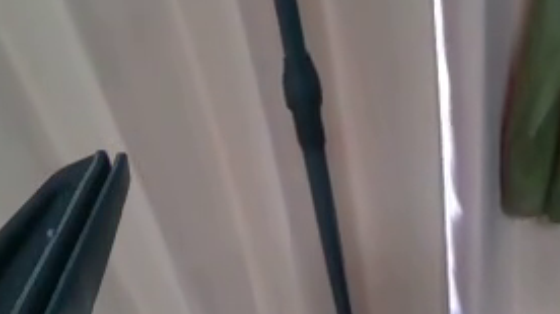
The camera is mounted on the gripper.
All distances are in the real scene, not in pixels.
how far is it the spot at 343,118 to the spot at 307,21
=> 154 mm
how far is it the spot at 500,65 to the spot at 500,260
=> 360 mm
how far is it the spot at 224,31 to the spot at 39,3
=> 200 mm
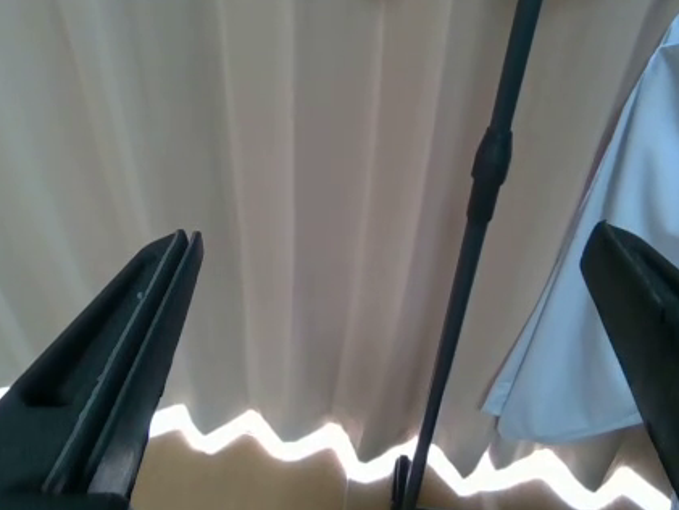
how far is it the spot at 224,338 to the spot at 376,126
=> 533 mm
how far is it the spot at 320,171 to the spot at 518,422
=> 558 mm
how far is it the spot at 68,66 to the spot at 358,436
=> 873 mm
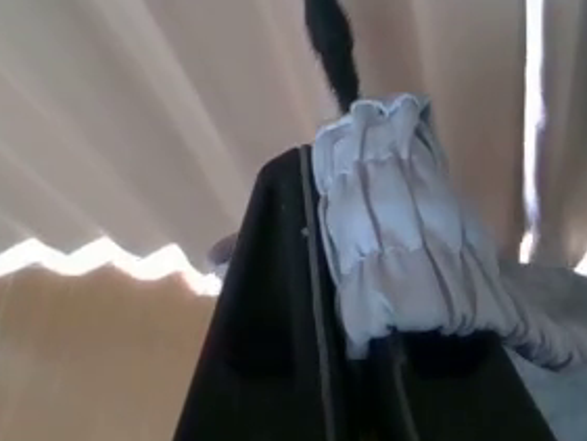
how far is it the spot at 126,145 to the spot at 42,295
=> 624 mm
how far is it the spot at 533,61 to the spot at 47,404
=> 1166 mm
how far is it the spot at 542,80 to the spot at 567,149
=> 161 mm
